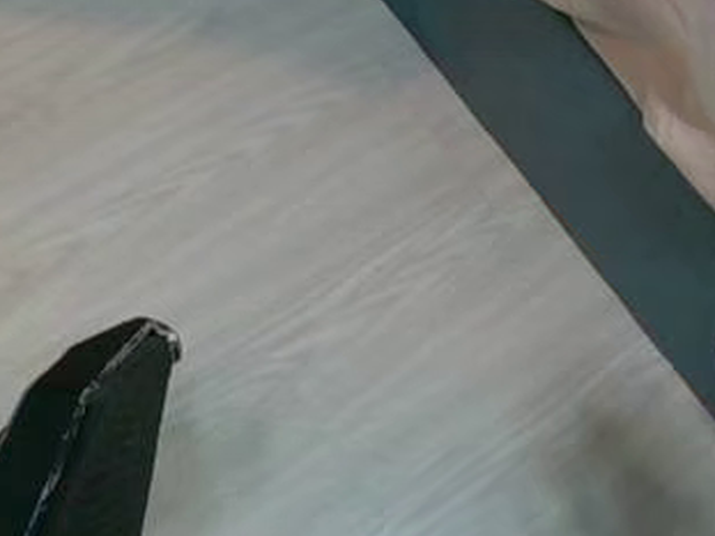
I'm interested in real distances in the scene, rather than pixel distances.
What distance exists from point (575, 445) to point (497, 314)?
12.5 cm

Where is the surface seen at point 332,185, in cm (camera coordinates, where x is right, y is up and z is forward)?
(-2.1, 7.3, 81.7)

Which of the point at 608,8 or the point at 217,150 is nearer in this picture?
the point at 608,8

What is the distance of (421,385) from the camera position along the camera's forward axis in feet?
2.506

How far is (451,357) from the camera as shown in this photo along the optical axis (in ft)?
2.536

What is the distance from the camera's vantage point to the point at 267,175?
2.677ft

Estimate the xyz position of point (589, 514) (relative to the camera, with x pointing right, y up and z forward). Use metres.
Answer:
(0.185, -0.195, 0.741)

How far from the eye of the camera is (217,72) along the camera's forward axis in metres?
0.846

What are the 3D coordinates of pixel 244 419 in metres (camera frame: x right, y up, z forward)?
(-0.088, -0.118, 0.741)

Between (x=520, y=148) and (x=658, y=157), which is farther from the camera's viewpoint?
(x=520, y=148)

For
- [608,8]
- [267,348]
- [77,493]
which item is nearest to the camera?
[77,493]

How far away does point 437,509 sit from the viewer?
730 millimetres

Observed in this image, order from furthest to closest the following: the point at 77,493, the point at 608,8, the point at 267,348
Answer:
the point at 267,348, the point at 608,8, the point at 77,493

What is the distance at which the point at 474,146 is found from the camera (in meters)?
0.835

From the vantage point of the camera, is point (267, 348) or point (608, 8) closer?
point (608, 8)

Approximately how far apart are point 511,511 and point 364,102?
37.5 centimetres

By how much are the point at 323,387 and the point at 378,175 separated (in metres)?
0.194

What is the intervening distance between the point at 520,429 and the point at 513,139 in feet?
0.806

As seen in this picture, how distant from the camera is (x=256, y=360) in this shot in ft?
2.489

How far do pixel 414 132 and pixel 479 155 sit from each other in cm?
6.1

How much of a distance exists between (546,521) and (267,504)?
218mm

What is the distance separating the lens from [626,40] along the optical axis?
579 mm

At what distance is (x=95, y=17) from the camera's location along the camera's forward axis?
0.858m
